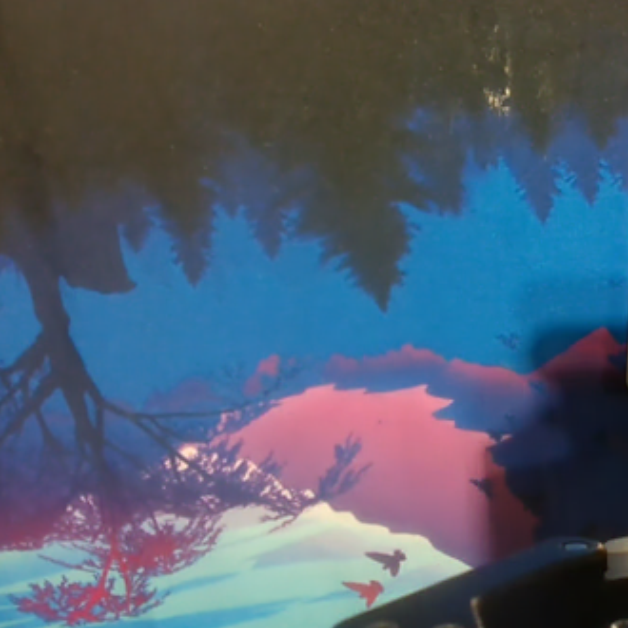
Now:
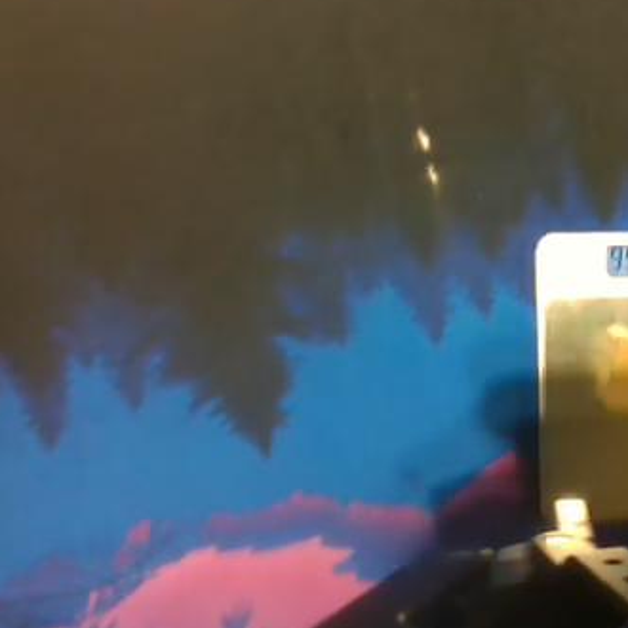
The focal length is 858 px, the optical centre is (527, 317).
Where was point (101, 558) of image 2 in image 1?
[233, 385]
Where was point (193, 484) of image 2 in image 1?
[316, 328]
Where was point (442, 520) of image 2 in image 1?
[534, 382]
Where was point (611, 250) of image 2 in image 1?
out of view
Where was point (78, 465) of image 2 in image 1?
[219, 301]
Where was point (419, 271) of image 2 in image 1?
[533, 152]
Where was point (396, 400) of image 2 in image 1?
[502, 270]
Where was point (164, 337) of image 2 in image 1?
[300, 193]
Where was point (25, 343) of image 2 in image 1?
[179, 187]
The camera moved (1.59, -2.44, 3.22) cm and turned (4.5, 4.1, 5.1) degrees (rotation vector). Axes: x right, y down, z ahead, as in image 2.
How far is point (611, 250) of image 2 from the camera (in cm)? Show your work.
Same point in image 1: out of view, so can't triangulate
Estimated depth ≈ 37.9 cm
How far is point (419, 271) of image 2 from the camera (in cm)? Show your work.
Same point in image 1: (533, 152)
Lens distortion: small
With the camera's turn undone = (533, 152) rotated by (-4.5, -4.1, -5.1) degrees = (460, 223)
Shift in y = 223 − 271 = -48 px
Pixels from centre = 223 − 317 = -94 px
Depth = (focal length × move down − pixels from centre × move ahead) / shift = (858 × (-2.44) − (-94) × 3.22) / (-48) = (-2093.52 − (-302.68)) / (-48) = -1790.84 / (-48) = 37.3 cm
